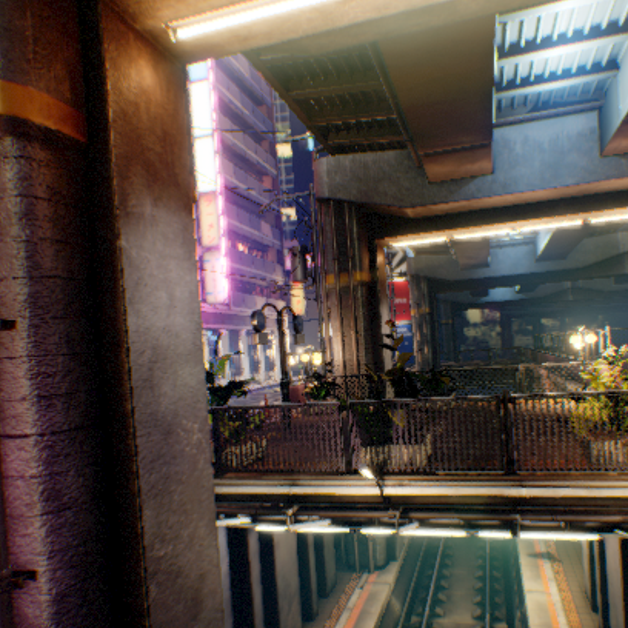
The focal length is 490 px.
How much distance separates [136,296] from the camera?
5925 millimetres

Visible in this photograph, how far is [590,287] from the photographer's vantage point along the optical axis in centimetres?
5760

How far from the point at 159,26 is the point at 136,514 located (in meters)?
5.85

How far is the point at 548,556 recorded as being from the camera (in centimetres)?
1709

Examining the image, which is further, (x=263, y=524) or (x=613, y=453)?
(x=263, y=524)

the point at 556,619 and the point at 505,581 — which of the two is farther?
the point at 505,581

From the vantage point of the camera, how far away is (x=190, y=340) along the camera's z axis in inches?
269

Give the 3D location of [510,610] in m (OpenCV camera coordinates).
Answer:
(7.05, 10.65, 16.21)

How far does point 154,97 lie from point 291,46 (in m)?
2.67

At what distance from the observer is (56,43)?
5748mm

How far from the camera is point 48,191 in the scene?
18.0 feet

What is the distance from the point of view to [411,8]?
6.30m

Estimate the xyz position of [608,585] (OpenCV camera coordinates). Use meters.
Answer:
(7.25, 6.69, 10.96)

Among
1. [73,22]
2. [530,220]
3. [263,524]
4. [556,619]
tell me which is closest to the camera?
[73,22]

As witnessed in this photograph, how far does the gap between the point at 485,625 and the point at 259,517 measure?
9566mm

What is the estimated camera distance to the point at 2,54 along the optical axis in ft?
17.4

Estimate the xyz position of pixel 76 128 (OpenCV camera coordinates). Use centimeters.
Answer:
(-256, -199, 585)

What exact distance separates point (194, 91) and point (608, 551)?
1291 inches

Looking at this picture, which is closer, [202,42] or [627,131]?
[202,42]

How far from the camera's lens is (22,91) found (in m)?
5.36

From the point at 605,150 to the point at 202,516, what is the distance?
15.5 m

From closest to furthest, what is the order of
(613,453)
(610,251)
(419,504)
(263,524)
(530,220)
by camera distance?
1. (613,453)
2. (419,504)
3. (263,524)
4. (530,220)
5. (610,251)

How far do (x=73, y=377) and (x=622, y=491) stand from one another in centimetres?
725
